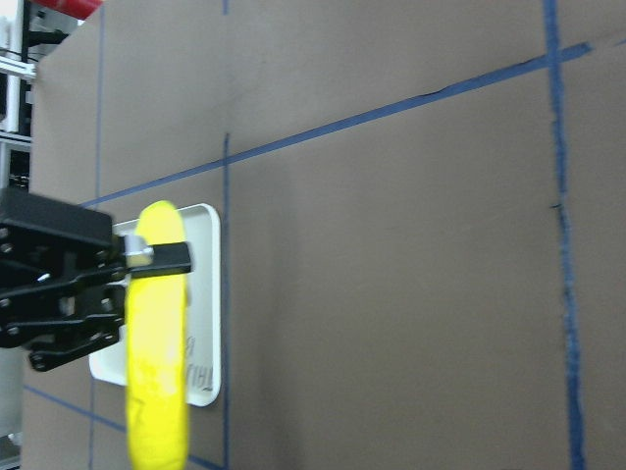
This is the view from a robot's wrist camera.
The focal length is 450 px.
| more distant of point (x=315, y=135) / point (x=217, y=100) | point (x=217, y=100) |
| camera-nearest of point (x=224, y=226) and point (x=386, y=250) | point (x=386, y=250) |
| more remote of point (x=609, y=107) and point (x=475, y=35) | point (x=475, y=35) |
| depth to point (x=242, y=377) | 54.1 centimeters |
